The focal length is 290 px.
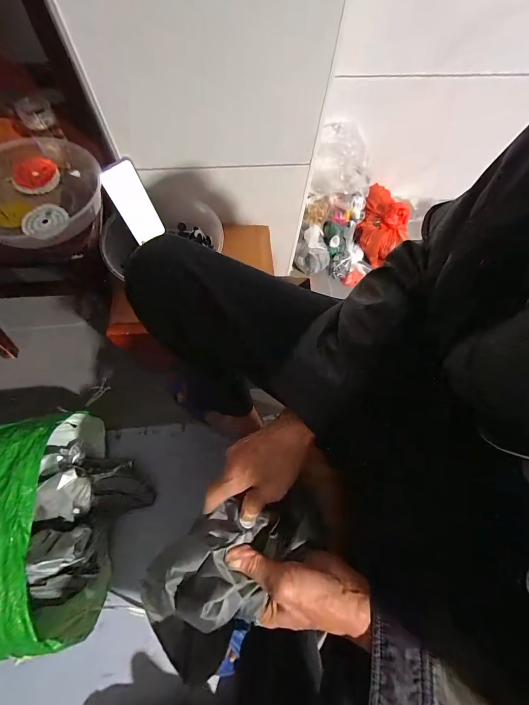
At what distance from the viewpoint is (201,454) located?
30.87 inches

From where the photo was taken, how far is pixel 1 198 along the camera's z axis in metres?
0.506

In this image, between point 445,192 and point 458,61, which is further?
point 445,192

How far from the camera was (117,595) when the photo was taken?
0.651 m

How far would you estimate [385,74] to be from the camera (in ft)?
2.378

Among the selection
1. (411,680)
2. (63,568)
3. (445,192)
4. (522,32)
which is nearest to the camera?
(411,680)

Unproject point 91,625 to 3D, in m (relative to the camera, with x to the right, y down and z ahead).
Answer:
(-0.337, 0.533, 0.571)

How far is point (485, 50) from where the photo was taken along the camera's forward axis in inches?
28.33

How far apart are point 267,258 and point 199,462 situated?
57.1 centimetres

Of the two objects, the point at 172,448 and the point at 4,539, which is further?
the point at 172,448

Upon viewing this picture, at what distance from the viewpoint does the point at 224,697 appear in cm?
64.2

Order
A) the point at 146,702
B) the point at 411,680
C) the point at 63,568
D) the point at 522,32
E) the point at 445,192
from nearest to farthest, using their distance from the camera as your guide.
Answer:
1. the point at 411,680
2. the point at 63,568
3. the point at 146,702
4. the point at 522,32
5. the point at 445,192

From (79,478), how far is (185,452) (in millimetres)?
239

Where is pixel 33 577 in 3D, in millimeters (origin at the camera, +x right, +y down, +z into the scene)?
(-408, 397, 517)

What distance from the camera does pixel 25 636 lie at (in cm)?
44.3

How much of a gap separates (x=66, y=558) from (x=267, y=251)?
2.566ft

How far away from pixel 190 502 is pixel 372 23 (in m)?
1.171

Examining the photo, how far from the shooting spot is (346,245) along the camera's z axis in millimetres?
953

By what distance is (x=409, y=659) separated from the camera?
0.834 feet

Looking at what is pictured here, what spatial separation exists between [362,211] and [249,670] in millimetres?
1309

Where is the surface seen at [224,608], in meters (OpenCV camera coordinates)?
(-0.040, 0.253, 0.289)

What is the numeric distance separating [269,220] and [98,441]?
0.694m
